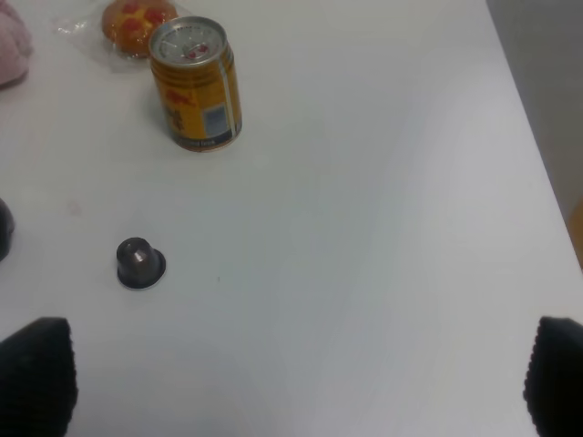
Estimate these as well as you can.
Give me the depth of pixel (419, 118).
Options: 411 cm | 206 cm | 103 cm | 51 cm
51 cm

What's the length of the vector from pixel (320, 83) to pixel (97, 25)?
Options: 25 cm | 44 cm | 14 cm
25 cm

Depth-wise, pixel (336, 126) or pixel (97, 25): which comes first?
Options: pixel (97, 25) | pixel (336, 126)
pixel (336, 126)

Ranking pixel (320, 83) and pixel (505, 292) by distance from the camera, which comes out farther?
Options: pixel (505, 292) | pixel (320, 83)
pixel (320, 83)

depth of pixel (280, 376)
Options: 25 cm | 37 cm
37 cm

